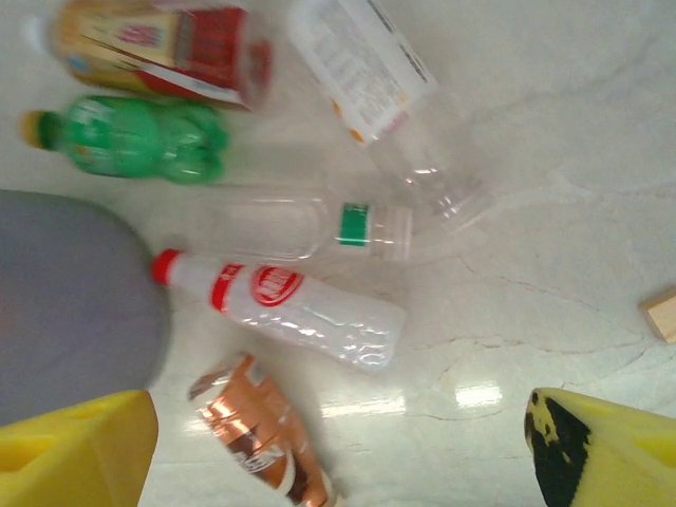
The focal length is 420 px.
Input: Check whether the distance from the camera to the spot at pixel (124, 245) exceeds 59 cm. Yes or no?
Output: No.
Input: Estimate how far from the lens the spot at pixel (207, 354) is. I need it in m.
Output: About 0.366 m.
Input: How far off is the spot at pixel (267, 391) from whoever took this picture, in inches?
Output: About 12.5 in.
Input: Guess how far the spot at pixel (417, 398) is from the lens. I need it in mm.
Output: About 342 mm.
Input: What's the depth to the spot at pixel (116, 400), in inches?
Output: About 3.3 in.
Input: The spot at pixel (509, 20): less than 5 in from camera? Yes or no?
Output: No.
